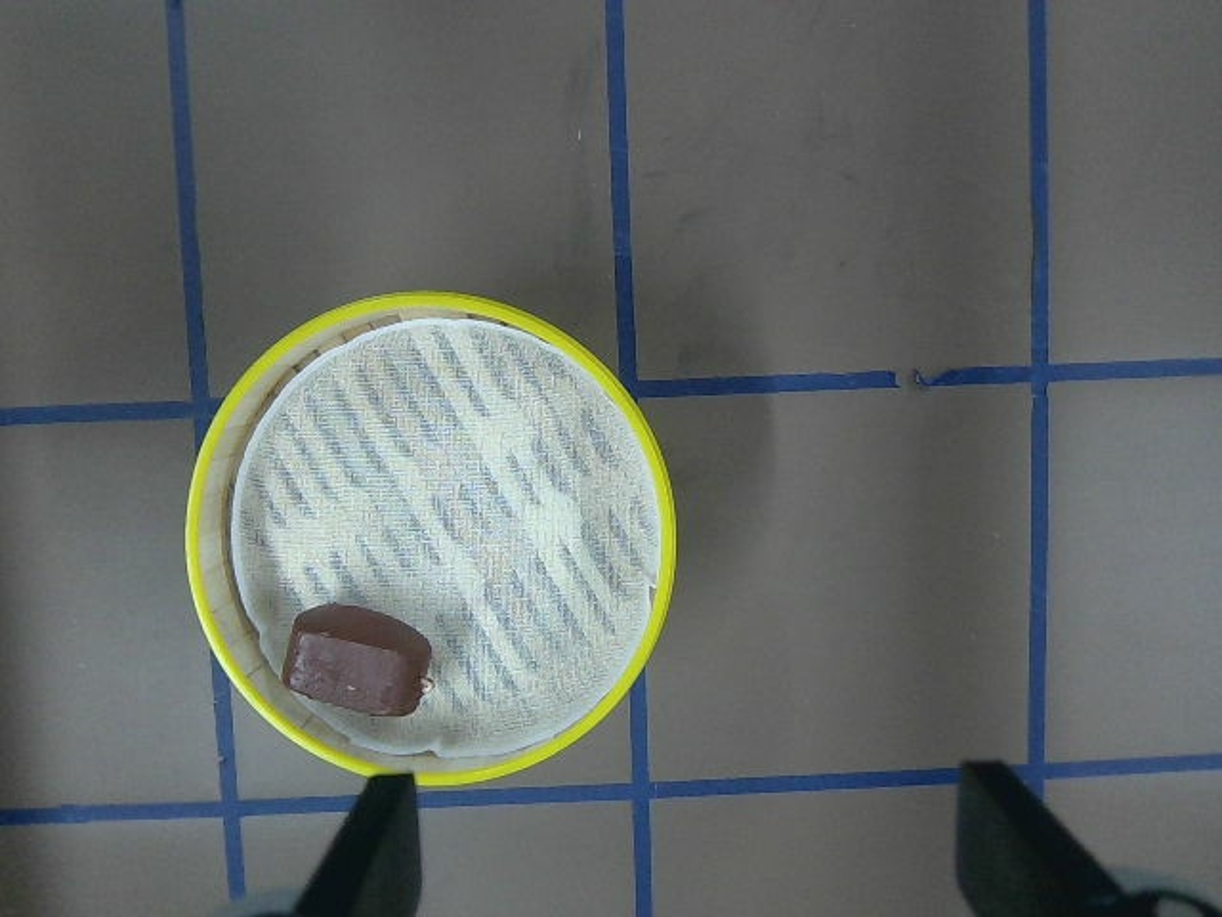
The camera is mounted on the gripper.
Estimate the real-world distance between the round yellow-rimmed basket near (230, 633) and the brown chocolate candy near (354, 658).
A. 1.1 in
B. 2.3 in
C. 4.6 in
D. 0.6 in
B. 2.3 in
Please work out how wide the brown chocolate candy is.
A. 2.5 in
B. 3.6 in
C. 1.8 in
A. 2.5 in
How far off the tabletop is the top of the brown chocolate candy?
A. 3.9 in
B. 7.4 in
A. 3.9 in
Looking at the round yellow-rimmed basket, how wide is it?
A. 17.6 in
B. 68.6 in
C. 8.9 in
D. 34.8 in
C. 8.9 in
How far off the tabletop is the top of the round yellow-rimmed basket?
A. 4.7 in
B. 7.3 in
A. 4.7 in
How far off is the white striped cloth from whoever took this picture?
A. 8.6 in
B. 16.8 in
B. 16.8 in
